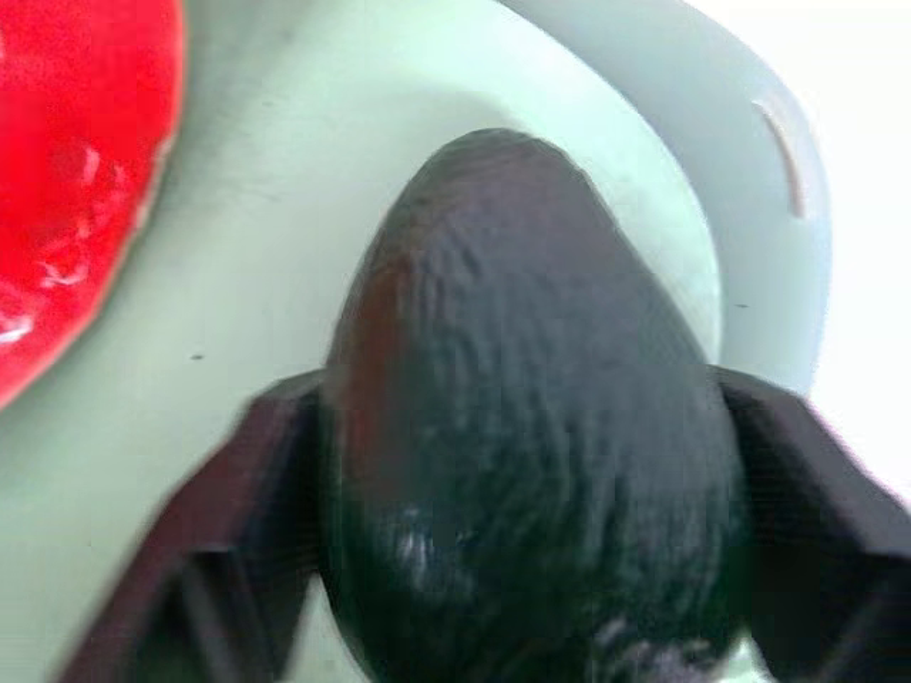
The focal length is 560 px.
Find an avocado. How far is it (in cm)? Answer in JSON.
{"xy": [535, 512], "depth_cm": 5.7}
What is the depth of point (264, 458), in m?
0.06
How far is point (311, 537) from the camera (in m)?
0.07
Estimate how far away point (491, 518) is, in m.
0.06
